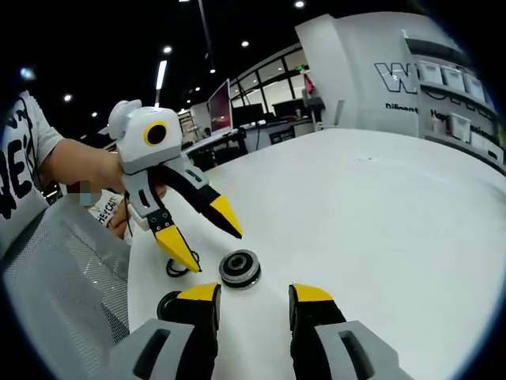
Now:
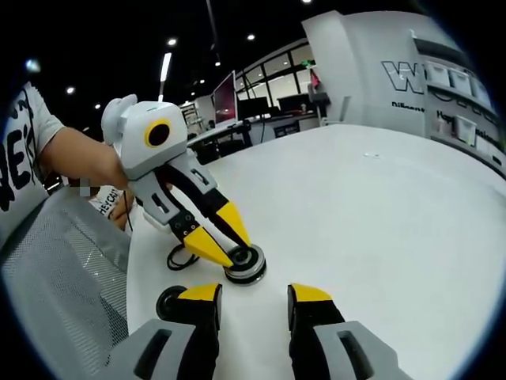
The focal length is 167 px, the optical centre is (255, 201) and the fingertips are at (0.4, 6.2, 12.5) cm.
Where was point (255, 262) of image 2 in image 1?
[250, 267]
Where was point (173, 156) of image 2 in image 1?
[169, 158]
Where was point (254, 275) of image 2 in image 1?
[249, 279]
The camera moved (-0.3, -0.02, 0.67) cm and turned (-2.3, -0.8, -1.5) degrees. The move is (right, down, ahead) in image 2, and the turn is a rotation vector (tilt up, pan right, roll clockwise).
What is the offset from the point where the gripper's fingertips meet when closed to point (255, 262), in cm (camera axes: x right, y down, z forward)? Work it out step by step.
Same point in image 1: (250, 267)
Lens distortion: small
With the camera's turn undone = (250, 267) rotated by (2.3, 0.8, 1.5) degrees = (251, 259)
Parallax in x = 251 − 255 = -4 px, too small to triangulate
Depth by eye ≈ 14.9 cm
Right of the camera ≈ 0.0 cm
Down from the camera ≈ 5.6 cm
From the fingertips = (right, down, depth) − fingertips = (0.0, 5.6, 14.9) − (0.4, 6.2, 12.5) = (-0.4, -0.6, 2.4) cm
Between the fingers? no
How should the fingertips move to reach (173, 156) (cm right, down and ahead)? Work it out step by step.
Same point in image 1: (169, 158)
Lens distortion: too large to triangulate
Depth by eye ≈ 16.6 cm
Right of the camera ≈ -9.2 cm
Down from the camera ≈ -5.1 cm
From the fingertips = (right, down, depth) − fingertips = (-9.2, -5.1, 16.6) − (0.4, 6.2, 12.5) = (-9.6, -11.3, 4.1) cm
Between the fingers? no
